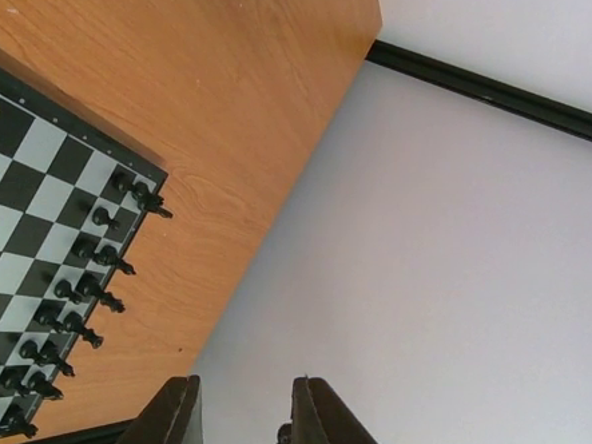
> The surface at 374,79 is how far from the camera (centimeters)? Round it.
About 95 cm.
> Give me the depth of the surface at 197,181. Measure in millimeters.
About 575 mm.
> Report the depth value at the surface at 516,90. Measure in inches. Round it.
About 34 in.
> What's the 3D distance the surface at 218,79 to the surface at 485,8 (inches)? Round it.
About 16 in.
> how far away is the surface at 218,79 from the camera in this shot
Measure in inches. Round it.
About 21 in.
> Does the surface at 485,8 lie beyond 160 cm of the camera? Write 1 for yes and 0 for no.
0
